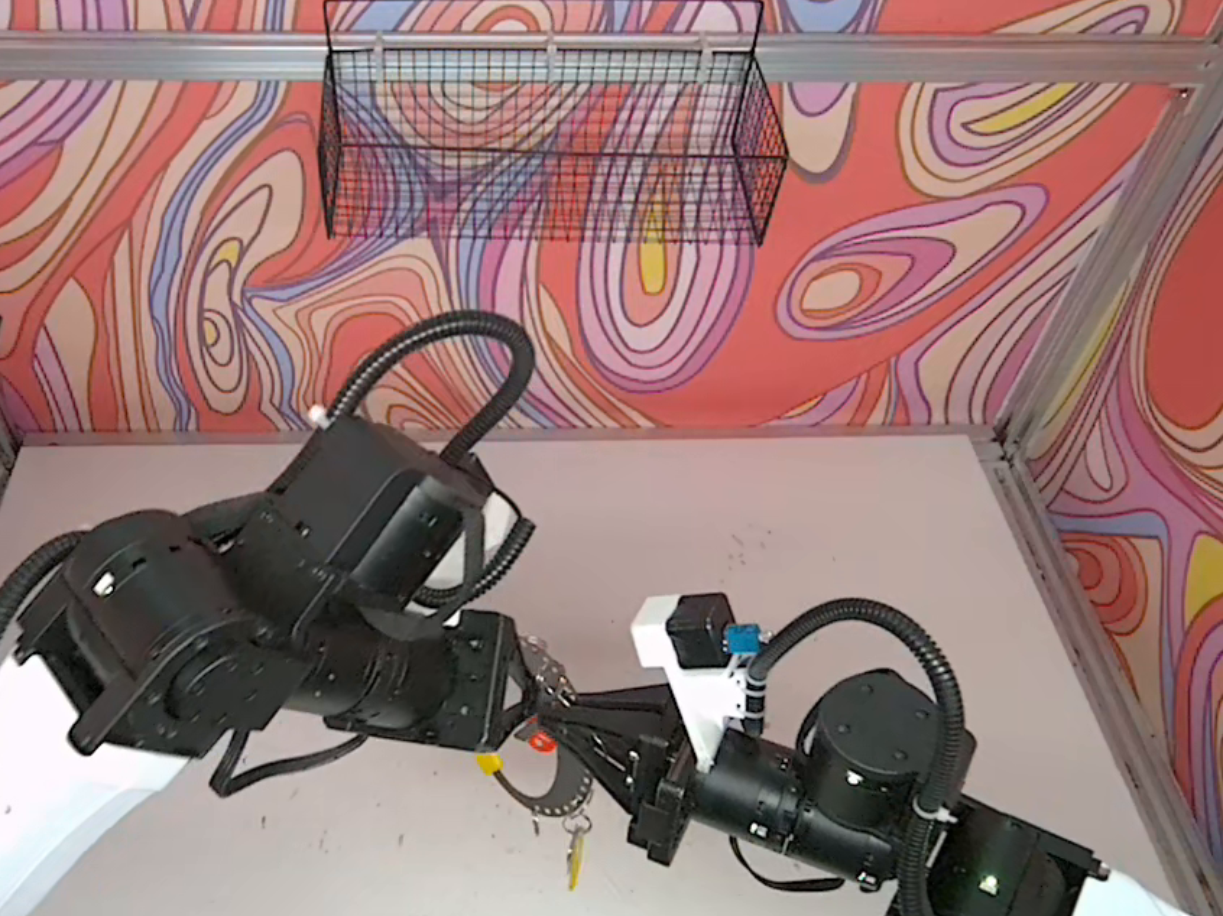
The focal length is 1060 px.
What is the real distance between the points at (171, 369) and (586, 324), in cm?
47.4
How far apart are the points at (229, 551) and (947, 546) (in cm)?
94.0
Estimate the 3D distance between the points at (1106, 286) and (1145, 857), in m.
0.577
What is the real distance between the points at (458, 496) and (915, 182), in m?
0.845
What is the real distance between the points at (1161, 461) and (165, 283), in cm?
101.6
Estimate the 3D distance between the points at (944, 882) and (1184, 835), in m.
0.624
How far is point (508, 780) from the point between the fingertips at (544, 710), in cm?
7.6
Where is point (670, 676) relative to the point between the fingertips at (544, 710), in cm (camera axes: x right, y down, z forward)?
6.0, -3.1, -8.6
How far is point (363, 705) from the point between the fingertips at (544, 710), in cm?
19.5
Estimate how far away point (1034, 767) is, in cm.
97.6
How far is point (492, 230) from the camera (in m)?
1.103
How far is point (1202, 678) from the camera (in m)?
0.975
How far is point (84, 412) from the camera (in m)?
1.256
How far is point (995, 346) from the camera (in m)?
1.210
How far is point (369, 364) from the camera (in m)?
0.418
